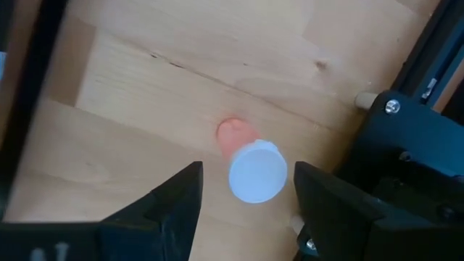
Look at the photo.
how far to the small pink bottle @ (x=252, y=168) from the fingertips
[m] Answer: 0.008 m
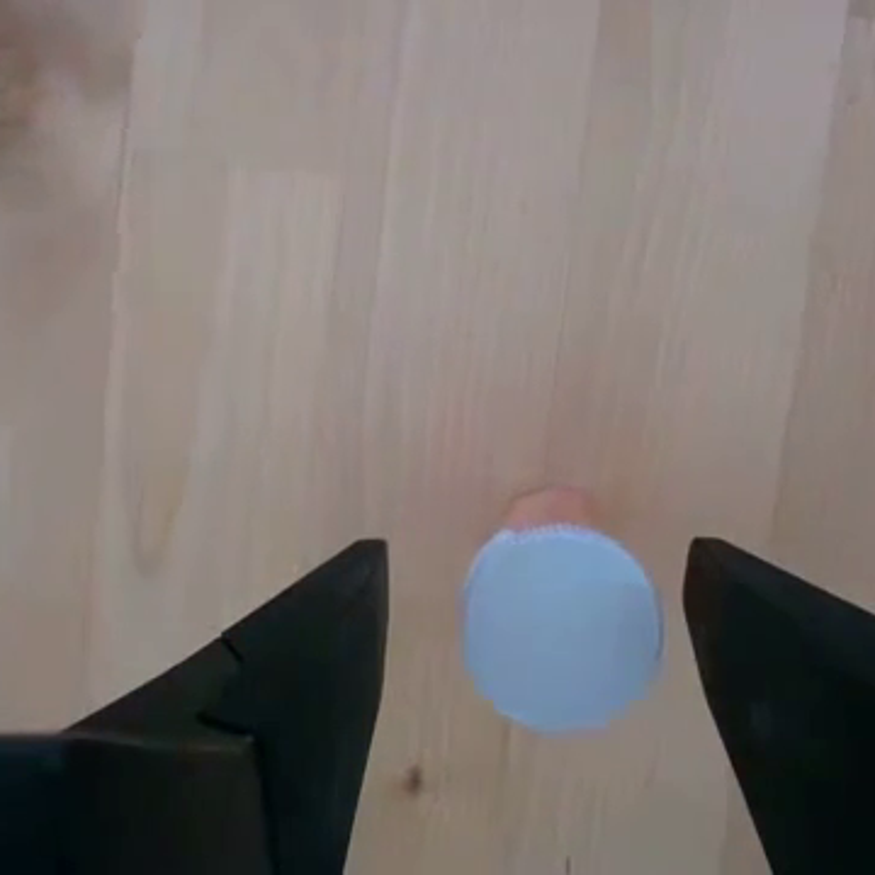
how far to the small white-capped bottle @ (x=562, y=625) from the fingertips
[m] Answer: 0.010 m
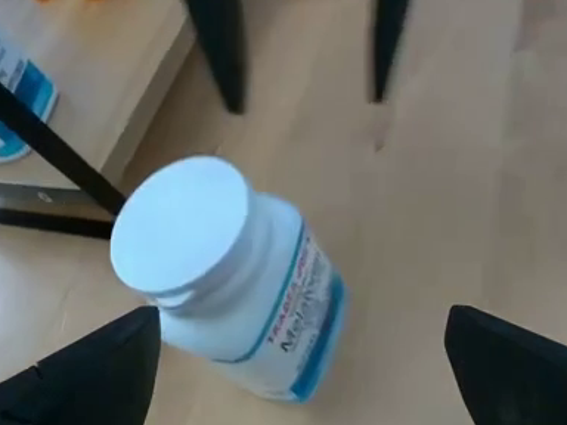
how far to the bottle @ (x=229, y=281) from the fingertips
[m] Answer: 0.020 m
